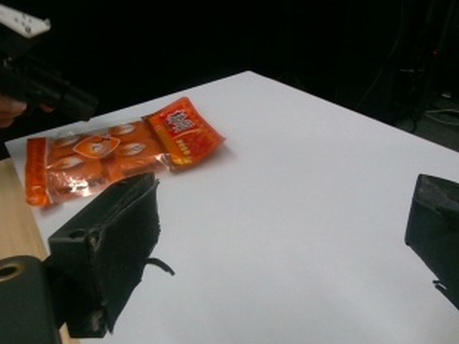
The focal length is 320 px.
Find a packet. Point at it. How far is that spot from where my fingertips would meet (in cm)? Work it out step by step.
Where the fingertips would meet: pixel (275, 195), depth ≈ 11.2 cm
Packet: pixel (77, 161), depth ≈ 42.4 cm
Ahead = object depth - fingertip depth = 42.4 - 11.2 = 31.2 cm
Right of the fingertips ≈ -23.8 cm
Down from the fingertips ≈ -2.6 cm
Straight-line distance = √(ahead² + right² + down²) = √(31.2² + (-23.8)² + (-2.6)²) = 39.3 cm
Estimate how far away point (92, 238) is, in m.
0.06
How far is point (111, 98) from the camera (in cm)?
117.1
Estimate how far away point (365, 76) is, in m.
1.54
